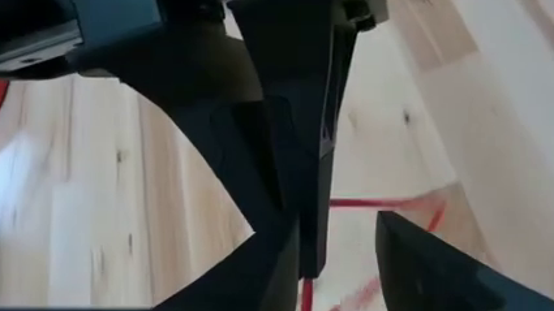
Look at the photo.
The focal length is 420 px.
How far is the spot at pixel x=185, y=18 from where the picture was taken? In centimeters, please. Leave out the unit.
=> 10.3
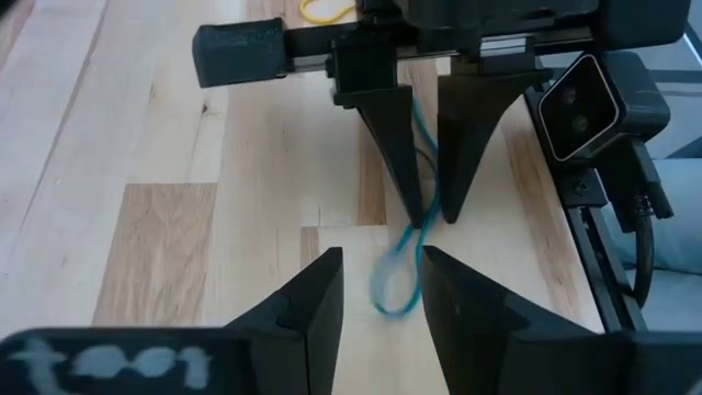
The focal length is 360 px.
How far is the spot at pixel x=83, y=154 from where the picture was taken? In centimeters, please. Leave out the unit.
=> 18.8
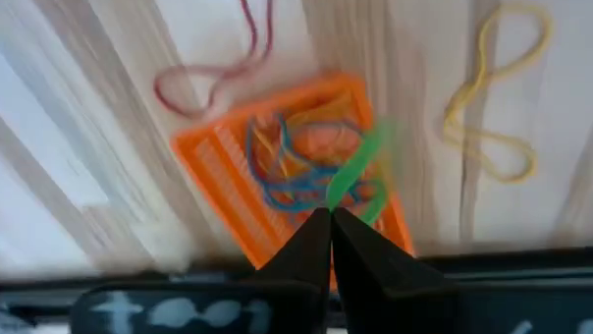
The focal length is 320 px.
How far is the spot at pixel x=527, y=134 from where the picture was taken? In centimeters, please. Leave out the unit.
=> 20.4
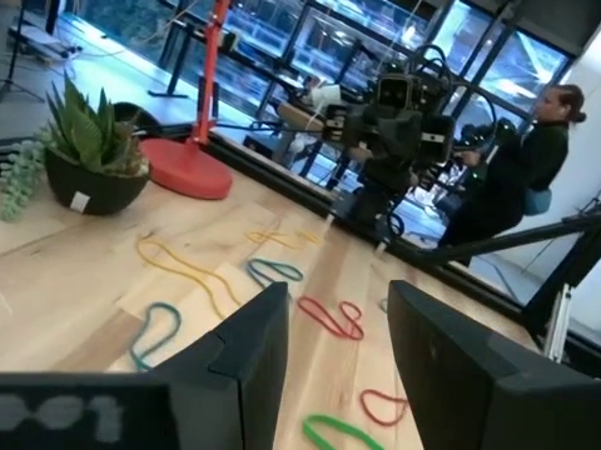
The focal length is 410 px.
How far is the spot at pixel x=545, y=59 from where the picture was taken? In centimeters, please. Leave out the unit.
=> 415.6
